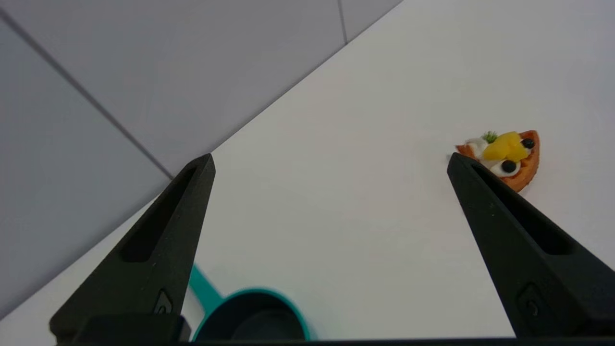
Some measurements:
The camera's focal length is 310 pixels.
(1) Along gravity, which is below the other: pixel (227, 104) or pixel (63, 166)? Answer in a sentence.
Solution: Pixel (227, 104) is lower.
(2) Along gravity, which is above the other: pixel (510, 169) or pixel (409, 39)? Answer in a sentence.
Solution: Pixel (510, 169) is higher.
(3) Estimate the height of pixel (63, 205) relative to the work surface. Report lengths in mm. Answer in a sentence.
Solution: It's 81 mm up.
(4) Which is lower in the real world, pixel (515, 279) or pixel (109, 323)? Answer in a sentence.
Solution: Pixel (515, 279) is lower.
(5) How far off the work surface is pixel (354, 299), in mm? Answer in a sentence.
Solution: Its height is 0 mm.
